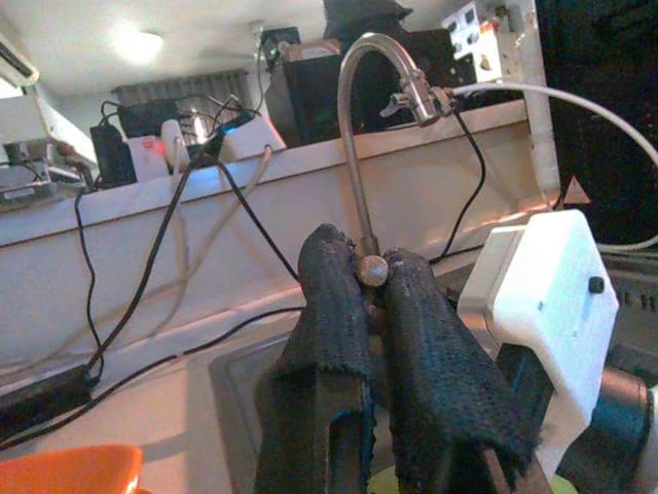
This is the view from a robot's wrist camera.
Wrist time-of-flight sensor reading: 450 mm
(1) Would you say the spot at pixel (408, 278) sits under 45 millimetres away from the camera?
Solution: No.
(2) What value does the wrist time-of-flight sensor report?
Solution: 450 mm
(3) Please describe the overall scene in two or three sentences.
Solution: The view shows a sink area with a curved metal faucet, in front of a low white wall topped by a ledge. Several cables run down from electrical devices on the ledge, and a white hose is attached to the end of the faucet. Two dark, textured gripper fingers extend into the foreground, with part of an orange object at the lower left and a white device at the right.
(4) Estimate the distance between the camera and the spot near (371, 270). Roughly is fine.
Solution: 91 millimetres.
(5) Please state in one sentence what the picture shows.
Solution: The picture shows a robotic gripper with dark, textured fingers reaching toward the base of a curved metal faucet at a sink, surrounded by cables and electrical equipment.
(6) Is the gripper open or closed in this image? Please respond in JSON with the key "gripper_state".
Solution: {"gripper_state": "closed"}
